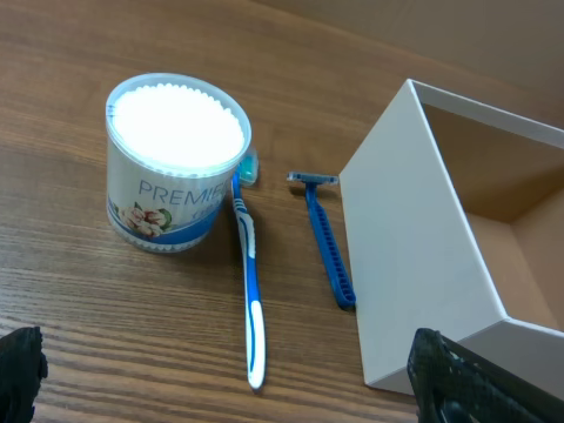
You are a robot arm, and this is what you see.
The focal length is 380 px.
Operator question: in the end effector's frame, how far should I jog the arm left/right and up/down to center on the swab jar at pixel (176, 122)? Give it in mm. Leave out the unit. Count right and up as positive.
(-28, 24)

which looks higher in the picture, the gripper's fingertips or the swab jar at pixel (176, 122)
the swab jar at pixel (176, 122)

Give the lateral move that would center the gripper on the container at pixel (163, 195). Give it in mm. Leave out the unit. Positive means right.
-34

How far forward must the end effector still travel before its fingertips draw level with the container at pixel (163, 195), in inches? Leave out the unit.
4.5

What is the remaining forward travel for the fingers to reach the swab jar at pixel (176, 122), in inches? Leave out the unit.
5.5

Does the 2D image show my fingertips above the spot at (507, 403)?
yes

